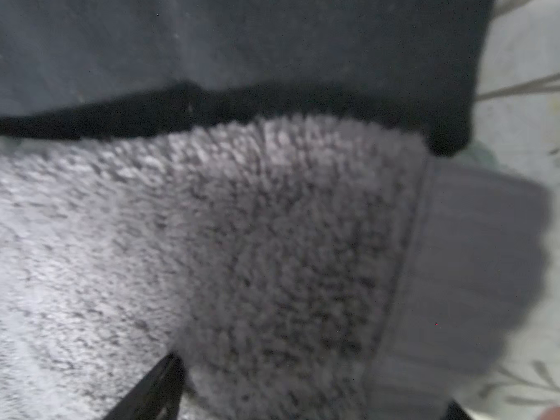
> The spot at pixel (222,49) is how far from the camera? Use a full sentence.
From the lens, the spot at pixel (222,49) is about 2.9 in away.
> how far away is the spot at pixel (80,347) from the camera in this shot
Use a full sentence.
The spot at pixel (80,347) lies at roughly 4.3 in from the camera.
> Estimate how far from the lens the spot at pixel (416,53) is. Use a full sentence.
The photo places the spot at pixel (416,53) at a depth of 2.7 in.
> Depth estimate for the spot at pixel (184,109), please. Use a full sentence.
The distance from the camera to the spot at pixel (184,109) comes out to 3.4 in.
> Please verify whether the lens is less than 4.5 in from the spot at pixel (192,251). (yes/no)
Yes
